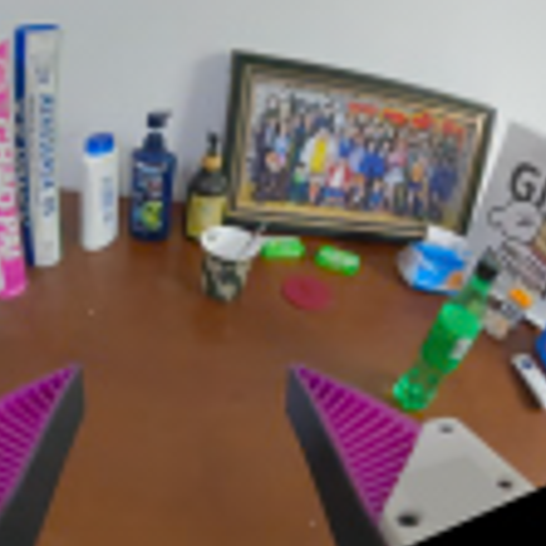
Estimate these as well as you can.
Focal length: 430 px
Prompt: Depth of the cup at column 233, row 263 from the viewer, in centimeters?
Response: 65.1 centimeters

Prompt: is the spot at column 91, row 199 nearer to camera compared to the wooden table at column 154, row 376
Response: nope

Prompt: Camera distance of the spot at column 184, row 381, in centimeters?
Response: 55.8 centimeters

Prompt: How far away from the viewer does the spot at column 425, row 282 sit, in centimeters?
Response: 83.0 centimeters

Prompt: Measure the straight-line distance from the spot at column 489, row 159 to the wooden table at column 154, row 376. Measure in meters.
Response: 0.942 meters

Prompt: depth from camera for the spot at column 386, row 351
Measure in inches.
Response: 26.9 inches

